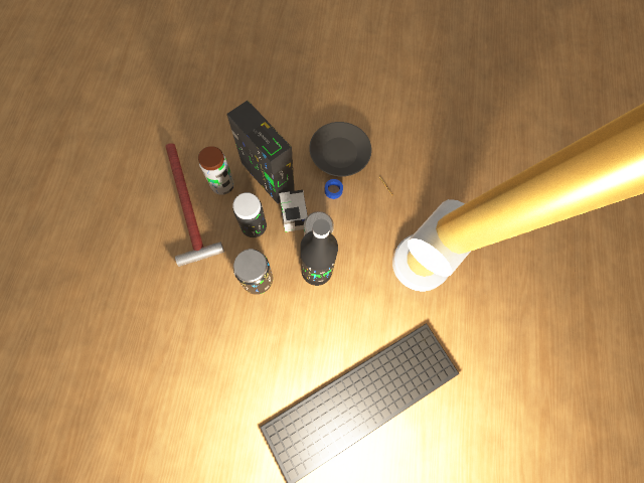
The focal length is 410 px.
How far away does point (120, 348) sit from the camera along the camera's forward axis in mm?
908

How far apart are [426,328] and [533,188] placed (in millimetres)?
511

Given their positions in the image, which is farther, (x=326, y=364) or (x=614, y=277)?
(x=614, y=277)

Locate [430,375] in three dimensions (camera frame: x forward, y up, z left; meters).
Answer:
(0.899, -0.298, -0.240)

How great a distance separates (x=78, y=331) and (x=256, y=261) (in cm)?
44.8

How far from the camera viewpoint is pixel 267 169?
89.1 centimetres

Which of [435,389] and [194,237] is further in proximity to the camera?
[194,237]

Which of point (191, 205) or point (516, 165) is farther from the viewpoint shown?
point (516, 165)

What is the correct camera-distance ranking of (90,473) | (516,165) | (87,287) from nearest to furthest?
1. (90,473)
2. (87,287)
3. (516,165)

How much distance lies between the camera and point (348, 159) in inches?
42.37

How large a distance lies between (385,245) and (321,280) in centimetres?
20.0

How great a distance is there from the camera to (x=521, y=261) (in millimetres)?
1009

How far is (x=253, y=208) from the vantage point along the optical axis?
0.88 m

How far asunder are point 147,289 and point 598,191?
892mm

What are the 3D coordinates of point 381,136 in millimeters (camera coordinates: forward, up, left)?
(1107, 287, -164)

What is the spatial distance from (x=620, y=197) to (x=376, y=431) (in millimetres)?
671

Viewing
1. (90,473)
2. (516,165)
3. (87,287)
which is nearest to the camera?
(90,473)

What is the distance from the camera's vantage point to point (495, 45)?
122.1 cm

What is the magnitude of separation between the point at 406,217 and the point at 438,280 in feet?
0.60

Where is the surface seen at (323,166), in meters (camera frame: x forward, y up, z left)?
(1.054, 0.195, -0.004)

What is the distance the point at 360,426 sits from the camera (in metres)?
0.86

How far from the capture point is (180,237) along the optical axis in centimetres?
99.5

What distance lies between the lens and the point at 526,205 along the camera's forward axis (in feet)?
1.70
